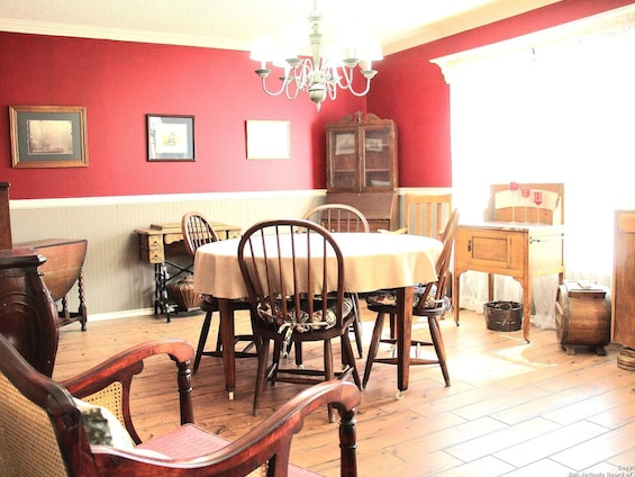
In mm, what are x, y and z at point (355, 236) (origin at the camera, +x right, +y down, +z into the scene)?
(230, -10, 3682)

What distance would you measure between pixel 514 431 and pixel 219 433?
1261 mm

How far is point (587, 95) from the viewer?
13.4 ft

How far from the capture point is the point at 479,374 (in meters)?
3.37

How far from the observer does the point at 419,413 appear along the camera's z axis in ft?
9.26

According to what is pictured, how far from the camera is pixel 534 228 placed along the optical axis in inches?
154

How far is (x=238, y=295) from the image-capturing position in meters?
2.88

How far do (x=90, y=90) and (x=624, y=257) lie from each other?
160 inches

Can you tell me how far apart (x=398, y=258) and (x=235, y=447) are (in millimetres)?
1837

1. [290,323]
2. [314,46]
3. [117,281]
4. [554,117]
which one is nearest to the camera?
[290,323]

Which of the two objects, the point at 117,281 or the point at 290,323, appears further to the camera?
the point at 117,281

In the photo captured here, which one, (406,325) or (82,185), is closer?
(406,325)

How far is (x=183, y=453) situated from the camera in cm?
151

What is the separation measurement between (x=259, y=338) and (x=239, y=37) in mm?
3166

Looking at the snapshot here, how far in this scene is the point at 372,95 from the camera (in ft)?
19.9

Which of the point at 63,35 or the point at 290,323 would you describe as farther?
the point at 63,35

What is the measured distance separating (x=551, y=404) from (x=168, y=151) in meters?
3.70

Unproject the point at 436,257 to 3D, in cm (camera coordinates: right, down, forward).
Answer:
(60, 9, 308)

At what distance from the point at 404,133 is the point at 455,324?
79.0 inches

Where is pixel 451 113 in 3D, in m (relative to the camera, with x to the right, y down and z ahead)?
(1.12, -1.05, 5.13)

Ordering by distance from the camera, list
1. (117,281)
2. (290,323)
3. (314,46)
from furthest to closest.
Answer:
(117,281), (314,46), (290,323)

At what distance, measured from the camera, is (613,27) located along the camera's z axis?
149 inches

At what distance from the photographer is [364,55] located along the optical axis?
3193mm
